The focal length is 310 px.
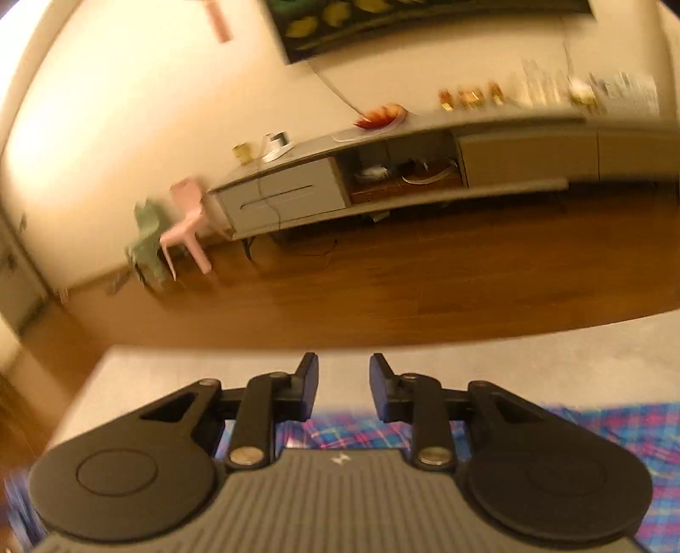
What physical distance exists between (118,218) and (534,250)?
9.259 feet

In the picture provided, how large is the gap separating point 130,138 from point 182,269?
1.016 meters

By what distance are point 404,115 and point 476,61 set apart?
0.451 metres

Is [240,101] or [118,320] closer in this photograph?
[240,101]

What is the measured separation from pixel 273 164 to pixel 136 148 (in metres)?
1.268

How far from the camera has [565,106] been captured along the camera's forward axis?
806mm

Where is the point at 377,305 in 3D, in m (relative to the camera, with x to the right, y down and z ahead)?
(0.132, 0.070, 1.082)

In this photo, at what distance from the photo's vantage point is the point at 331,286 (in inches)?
49.40

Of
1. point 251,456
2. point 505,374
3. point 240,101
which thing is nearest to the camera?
point 251,456

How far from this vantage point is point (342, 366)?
29.7 cm

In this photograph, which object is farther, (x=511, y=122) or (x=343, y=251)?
(x=343, y=251)

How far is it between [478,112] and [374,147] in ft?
1.690

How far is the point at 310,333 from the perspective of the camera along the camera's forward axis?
1095 mm

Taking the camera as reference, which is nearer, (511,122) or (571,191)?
(511,122)

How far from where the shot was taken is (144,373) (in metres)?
0.379

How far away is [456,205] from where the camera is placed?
54.36 inches

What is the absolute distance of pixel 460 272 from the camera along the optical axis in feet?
3.466

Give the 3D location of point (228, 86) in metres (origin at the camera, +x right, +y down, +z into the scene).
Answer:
(-0.583, -1.043, 1.344)

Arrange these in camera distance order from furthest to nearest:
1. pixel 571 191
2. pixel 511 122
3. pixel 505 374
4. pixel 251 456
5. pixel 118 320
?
pixel 118 320 → pixel 571 191 → pixel 511 122 → pixel 505 374 → pixel 251 456

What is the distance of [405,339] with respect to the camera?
934 mm

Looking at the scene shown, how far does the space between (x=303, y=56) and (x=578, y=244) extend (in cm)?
136.7

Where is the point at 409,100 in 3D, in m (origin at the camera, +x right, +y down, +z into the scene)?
(0.323, -0.841, 1.233)

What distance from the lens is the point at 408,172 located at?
4.022 feet
